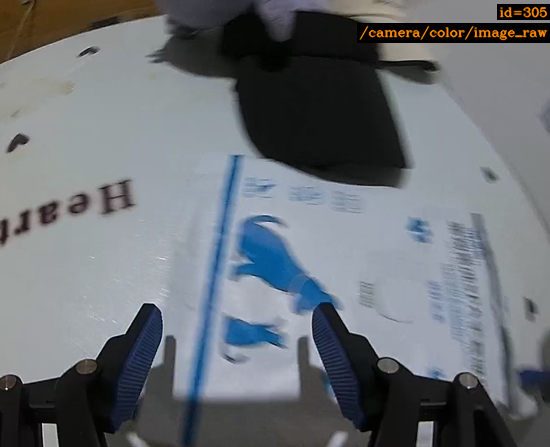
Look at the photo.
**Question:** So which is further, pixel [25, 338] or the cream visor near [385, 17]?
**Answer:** the cream visor near [385, 17]

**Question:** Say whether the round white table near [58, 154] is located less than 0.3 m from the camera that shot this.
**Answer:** yes

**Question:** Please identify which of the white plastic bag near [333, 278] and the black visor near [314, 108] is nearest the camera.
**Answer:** the white plastic bag

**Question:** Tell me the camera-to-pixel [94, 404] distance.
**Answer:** approximately 0.054 m

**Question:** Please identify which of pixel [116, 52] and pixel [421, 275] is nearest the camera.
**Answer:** pixel [421, 275]

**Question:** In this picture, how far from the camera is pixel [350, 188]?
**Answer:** approximately 0.227 m

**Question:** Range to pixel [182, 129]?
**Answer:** approximately 0.224 m

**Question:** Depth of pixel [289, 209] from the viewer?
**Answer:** approximately 0.204 m

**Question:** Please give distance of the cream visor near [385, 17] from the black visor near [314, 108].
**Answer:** approximately 0.298 m

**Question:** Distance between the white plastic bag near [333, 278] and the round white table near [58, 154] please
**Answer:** approximately 0.236 m

